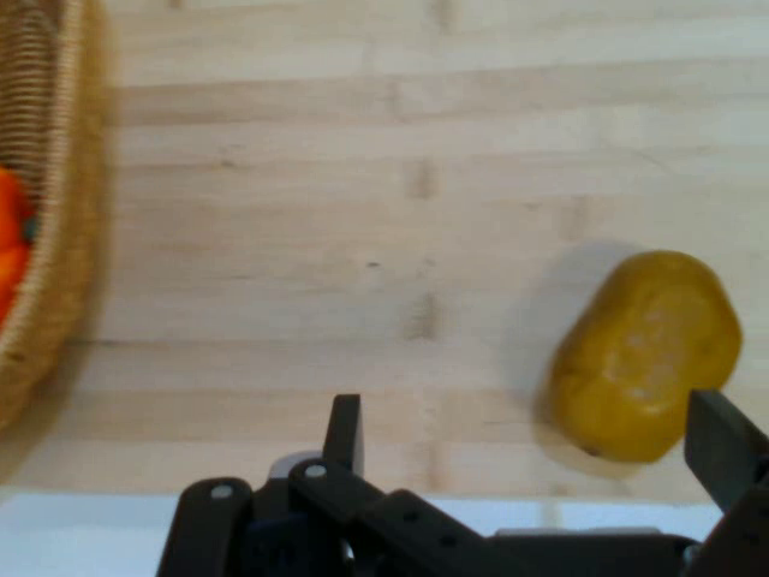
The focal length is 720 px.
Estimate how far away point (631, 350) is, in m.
0.282
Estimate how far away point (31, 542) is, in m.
0.343
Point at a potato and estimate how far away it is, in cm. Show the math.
Pixel: (657, 335)
Edge pixels: (580, 445), (710, 271)
Size in the image = √((710 − 580)² + (445 − 271)²) = 217 px
True size ≈ 8.7 cm
Distance from the camera = focal length × true size ÷ size in the image = 720 × 8.7 ÷ 217 = 28.9 cm
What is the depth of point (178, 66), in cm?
40.4
